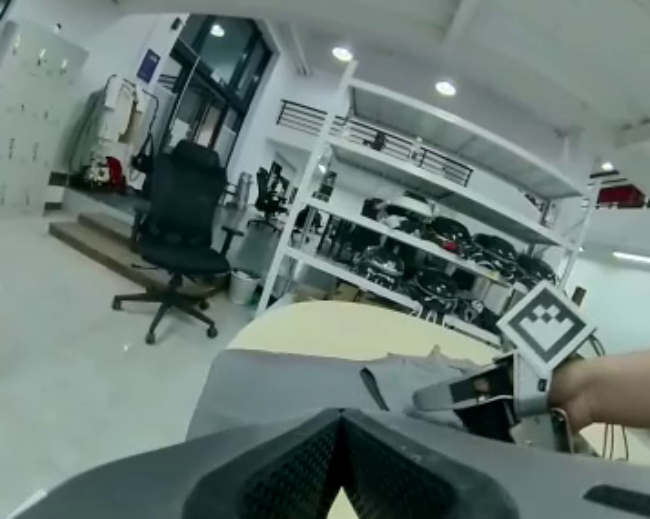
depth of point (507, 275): 163.1 cm
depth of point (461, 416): 25.3 cm
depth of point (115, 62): 272.0 cm
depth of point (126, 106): 300.5 cm
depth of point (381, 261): 188.6 cm
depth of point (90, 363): 100.0 cm
